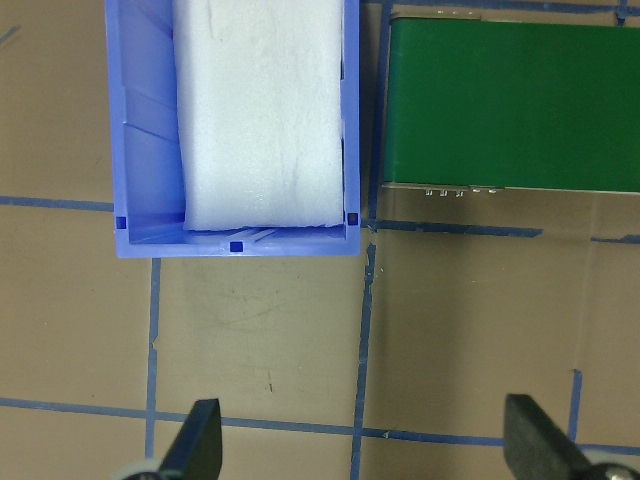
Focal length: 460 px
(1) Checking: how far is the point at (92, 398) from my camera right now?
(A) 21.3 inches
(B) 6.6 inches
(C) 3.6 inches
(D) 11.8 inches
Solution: A
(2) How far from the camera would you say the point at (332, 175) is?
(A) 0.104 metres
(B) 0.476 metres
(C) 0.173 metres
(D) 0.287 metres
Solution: B
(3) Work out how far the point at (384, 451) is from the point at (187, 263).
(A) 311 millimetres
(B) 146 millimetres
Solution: A
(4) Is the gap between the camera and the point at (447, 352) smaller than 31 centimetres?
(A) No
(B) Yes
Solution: A
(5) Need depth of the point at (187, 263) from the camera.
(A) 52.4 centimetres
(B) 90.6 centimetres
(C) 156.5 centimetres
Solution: A
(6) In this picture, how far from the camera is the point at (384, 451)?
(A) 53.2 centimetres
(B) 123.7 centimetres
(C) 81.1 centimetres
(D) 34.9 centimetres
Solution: A
